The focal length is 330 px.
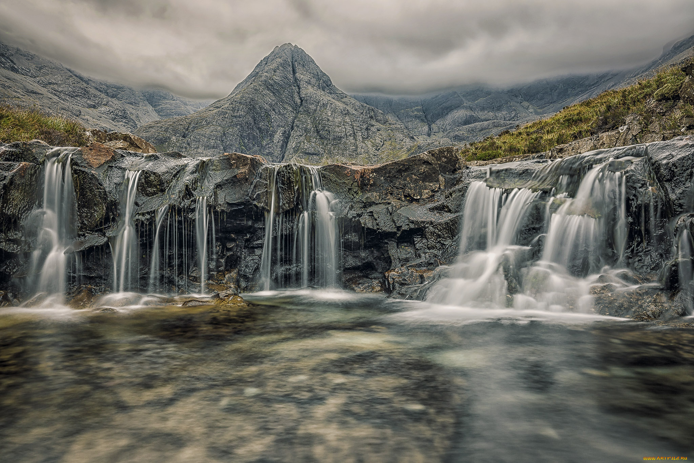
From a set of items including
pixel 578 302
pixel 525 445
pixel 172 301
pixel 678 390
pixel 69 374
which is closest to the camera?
pixel 525 445

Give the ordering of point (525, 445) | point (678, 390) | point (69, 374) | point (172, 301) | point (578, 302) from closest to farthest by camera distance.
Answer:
point (525, 445) < point (678, 390) < point (69, 374) < point (578, 302) < point (172, 301)

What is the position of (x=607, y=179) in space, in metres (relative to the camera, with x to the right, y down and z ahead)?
(7.51, -1.49, 9.58)

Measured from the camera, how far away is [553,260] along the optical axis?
9.92m

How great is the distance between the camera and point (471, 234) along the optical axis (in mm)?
11836

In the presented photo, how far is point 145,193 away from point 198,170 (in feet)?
6.61

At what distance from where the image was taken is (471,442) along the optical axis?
3404mm

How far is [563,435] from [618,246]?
7844 millimetres

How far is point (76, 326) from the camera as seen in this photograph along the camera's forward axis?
7.83m

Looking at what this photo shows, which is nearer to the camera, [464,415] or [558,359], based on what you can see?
[464,415]

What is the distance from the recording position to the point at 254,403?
13.8 feet

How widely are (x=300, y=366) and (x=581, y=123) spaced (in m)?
22.0

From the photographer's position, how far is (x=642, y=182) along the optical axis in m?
8.94

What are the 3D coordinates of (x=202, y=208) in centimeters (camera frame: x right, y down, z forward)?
(-531, -86, 1221)

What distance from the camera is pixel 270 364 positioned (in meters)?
5.61

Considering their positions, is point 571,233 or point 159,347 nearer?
point 159,347

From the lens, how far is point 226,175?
489 inches

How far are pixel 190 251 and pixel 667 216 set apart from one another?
47.5 ft

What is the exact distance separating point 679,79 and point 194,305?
2150 cm

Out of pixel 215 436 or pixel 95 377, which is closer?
pixel 215 436

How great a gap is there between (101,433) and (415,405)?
11.4 ft

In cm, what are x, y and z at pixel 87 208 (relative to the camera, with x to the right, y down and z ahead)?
(-904, -80, 1157)

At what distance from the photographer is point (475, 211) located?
12094mm
